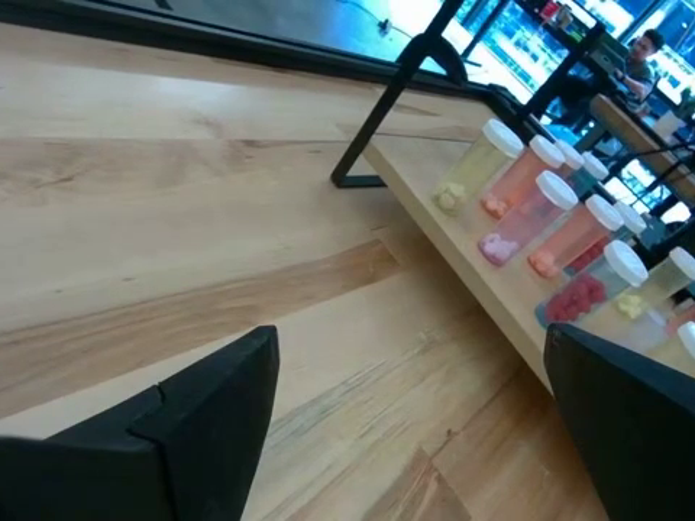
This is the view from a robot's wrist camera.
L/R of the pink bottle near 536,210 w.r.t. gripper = right
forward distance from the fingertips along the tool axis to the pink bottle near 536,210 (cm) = 17.5
